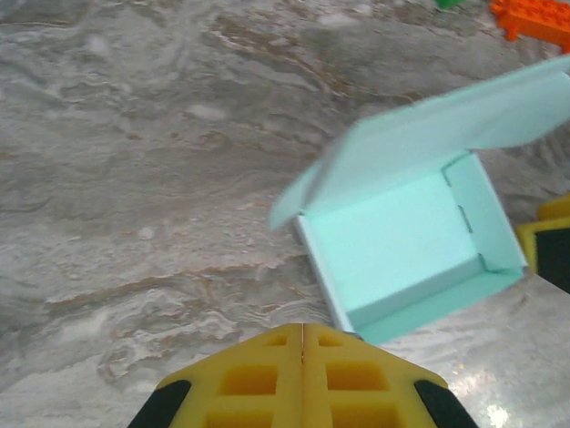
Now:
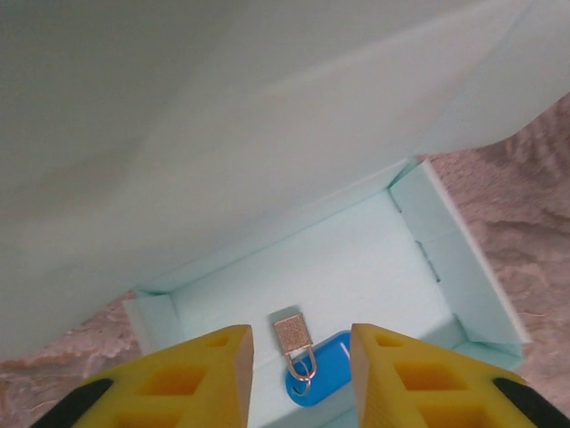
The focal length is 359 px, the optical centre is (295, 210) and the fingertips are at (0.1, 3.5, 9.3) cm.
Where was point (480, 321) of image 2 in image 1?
[496, 256]
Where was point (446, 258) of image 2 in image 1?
[478, 216]
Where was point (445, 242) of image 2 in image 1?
[479, 206]
